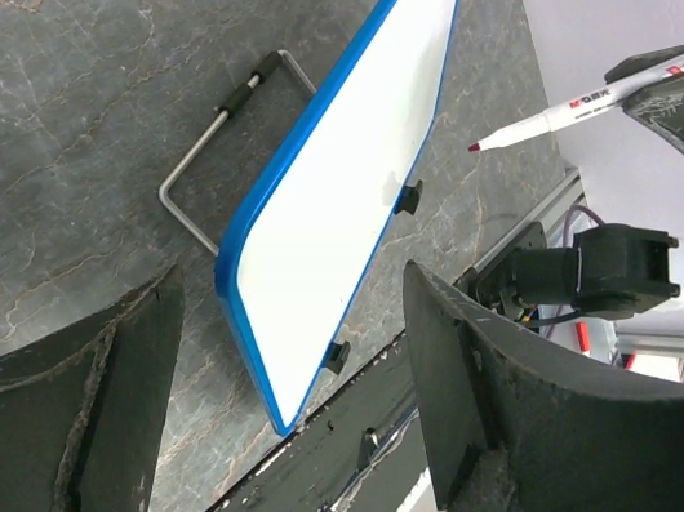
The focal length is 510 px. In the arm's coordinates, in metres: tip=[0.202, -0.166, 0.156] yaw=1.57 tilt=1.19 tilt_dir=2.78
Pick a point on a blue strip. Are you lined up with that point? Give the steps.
Blue strip: pixel (241, 223)
Spot straight below the gripper: (256, 279)
Error right in the picture ≈ -0.015 m
Error up in the picture ≈ 0.015 m
Picture right, in the arm's axes = (cos(yaw), sin(yaw)) = (cos(1.57), sin(1.57)) = (0.001, 1.000)
Picture up, in the arm's axes = (-sin(yaw), cos(yaw)) = (-1.000, 0.001)
Move = error right × picture right + error up × picture up = -0.015 × (0.001, 1.000) + 0.015 × (-1.000, 0.001) = (-0.015, -0.015) m
New position = tip + move = (0.202, -0.166) + (-0.015, -0.015) = (0.187, -0.181) m
Length of the move = √((-0.015)² + (-0.015)²) = 0.021 m
Lined up (within 0.02 m)? 0.021 ≥ 0.02, so no
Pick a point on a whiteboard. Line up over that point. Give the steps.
Whiteboard: pixel (301, 239)
Spot straight below the gripper: (256, 279)
Error right in the picture ≈ 0.034 m
Error up in the picture ≈ 0.018 m
Picture right, in the arm's axes = (cos(yaw), sin(yaw)) = (cos(1.57), sin(1.57)) = (0.001, 1.000)
Picture up, in the arm's axes = (-sin(yaw), cos(yaw)) = (-1.000, 0.001)
Move = error right × picture right + error up × picture up = 0.034 × (0.001, 1.000) + 0.018 × (-1.000, 0.001) = (-0.018, 0.034) m
New position = tip + move = (0.202, -0.166) + (-0.018, 0.034) = (0.184, -0.132) m
Length of the move = √((-0.018)² + 0.034²) = 0.038 m
Lined up before the move (within 0.02 m)? 0.038 ≥ 0.02, so no
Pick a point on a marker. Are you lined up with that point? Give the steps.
Marker: pixel (599, 101)
Spot straight below the gripper: (256, 279)
Error right in the picture ≈ 0.121 m
Error up in the picture ≈ 0.073 m
Picture right, in the arm's axes = (cos(yaw), sin(yaw)) = (cos(1.57), sin(1.57)) = (0.001, 1.000)
Picture up, in the arm's axes = (-sin(yaw), cos(yaw)) = (-1.000, 0.001)
Move = error right × picture right + error up × picture up = 0.121 × (0.001, 1.000) + 0.073 × (-1.000, 0.001) = (-0.073, 0.121) m
New position = tip + move = (0.202, -0.166) + (-0.073, 0.121) = (0.129, -0.045) m
Length of the move = √((-0.073)² + 0.121²) = 0.141 m
Lined up (within 0.02 m)? 0.141 ≥ 0.02, so no
